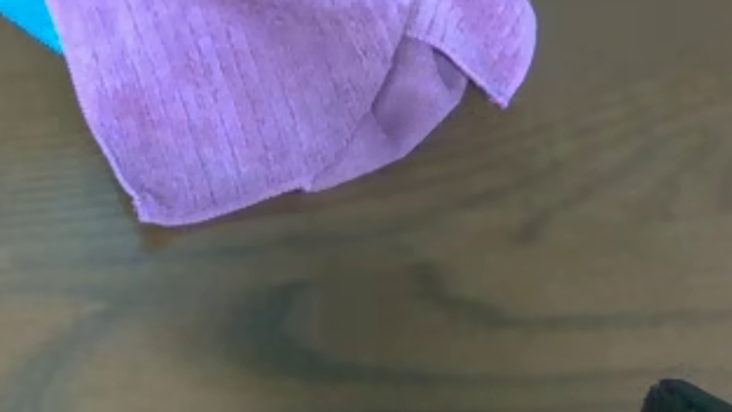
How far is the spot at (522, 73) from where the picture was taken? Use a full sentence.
The spot at (522, 73) has a depth from the camera of 37.2 centimeters.
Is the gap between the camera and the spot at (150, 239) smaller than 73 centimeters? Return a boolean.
True
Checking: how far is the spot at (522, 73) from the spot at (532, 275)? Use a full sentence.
Measured point to point, the spot at (522, 73) and the spot at (532, 275) are 9.7 centimeters apart.
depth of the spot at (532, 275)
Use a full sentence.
The spot at (532, 275) lies at roughly 34.4 centimeters from the camera.
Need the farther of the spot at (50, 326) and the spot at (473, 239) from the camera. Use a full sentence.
Ranking the spot at (50, 326) and the spot at (473, 239) by depth, the farther comes out as the spot at (473, 239).
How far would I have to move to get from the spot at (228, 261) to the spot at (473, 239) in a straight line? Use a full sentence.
A straight line from the spot at (228, 261) to the spot at (473, 239) would be 10.9 centimeters long.
